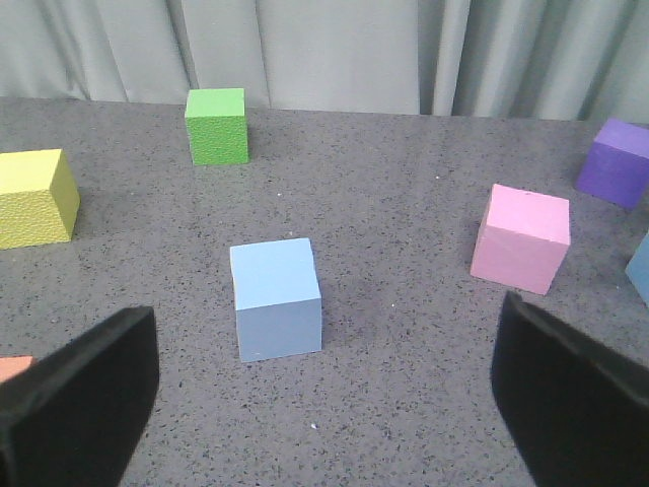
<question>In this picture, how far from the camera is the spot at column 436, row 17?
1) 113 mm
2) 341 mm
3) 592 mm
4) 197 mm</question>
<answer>3)</answer>
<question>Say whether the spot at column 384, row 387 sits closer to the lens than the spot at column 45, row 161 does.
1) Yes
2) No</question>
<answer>1)</answer>
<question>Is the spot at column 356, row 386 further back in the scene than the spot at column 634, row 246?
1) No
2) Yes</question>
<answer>1)</answer>
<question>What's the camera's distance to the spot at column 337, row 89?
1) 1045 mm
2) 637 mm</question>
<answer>2)</answer>
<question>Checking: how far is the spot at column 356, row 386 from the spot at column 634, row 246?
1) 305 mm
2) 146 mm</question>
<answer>1)</answer>
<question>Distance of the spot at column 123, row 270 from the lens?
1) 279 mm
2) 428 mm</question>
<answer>2)</answer>
